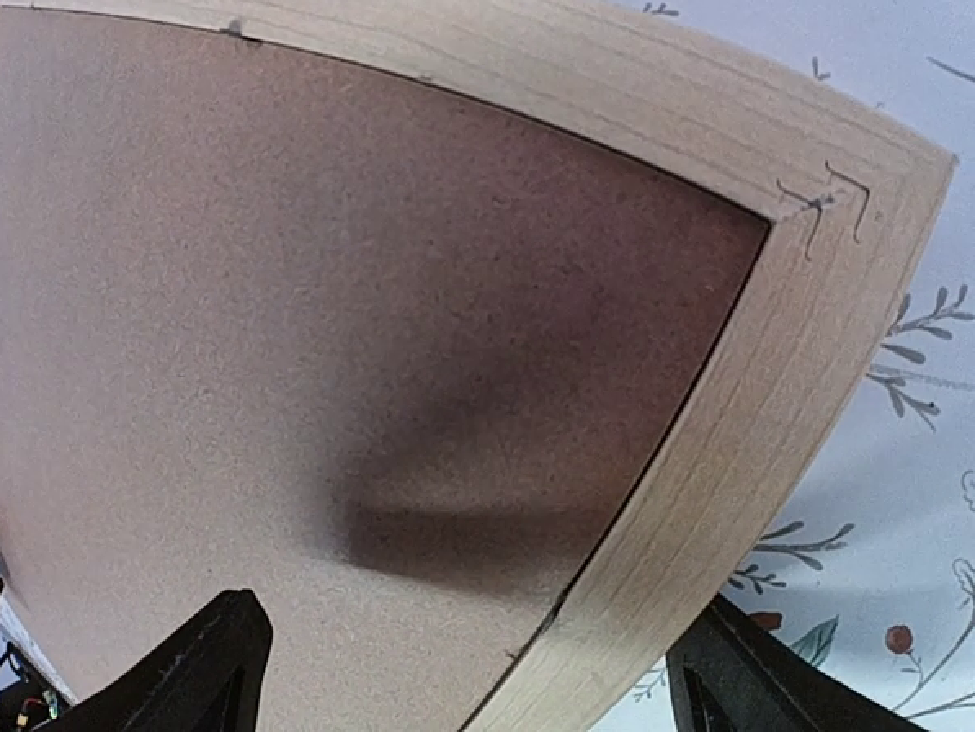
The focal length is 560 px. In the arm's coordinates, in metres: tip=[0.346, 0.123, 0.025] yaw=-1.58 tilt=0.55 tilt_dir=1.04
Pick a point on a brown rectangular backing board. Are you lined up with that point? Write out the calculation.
Brown rectangular backing board: at (327, 335)
Spot straight below the gripper: (489, 589)
Gap right in the picture: about -0.035 m
Gap up in the picture: about 0.049 m
Picture right, in the arm's axes = (cos(yaw), sin(yaw)) = (cos(-1.58), sin(-1.58)) = (-0.009, -1.000)
Picture up, in the arm's axes = (-sin(yaw), cos(yaw)) = (1.000, -0.009)
Move = gap right * picture right + gap up * picture up = -0.035 * (-0.009, -1.000) + 0.049 * (1.000, -0.009) = (0.049, 0.035) m
Target = tip + move = (0.346, 0.123) + (0.049, 0.035) = (0.395, 0.158) m
Length of the move = sqrt(0.049^2 + 0.035^2) = 0.060 m
Lined up (within 0.02 m)? 0.060 >= 0.02, so no
